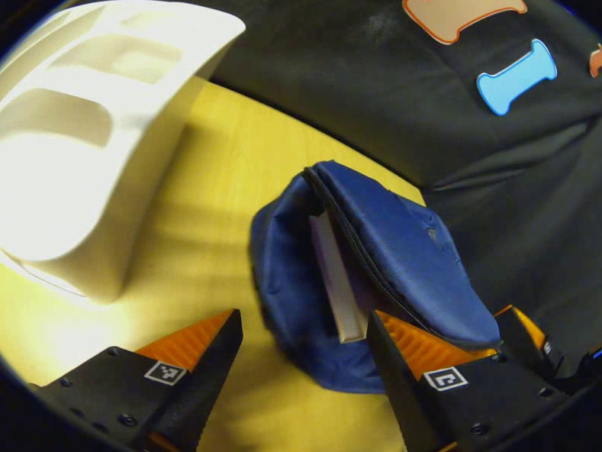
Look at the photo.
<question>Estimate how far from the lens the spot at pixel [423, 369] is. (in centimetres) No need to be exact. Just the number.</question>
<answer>7</answer>
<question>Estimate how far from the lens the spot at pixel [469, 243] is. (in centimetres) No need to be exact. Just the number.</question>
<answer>36</answer>
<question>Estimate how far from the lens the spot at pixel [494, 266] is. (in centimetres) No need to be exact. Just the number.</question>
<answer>37</answer>
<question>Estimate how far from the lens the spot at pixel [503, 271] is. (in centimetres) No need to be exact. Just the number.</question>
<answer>37</answer>
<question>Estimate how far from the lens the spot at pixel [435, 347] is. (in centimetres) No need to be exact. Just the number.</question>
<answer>9</answer>
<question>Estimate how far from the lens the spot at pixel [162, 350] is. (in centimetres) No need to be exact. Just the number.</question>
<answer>8</answer>
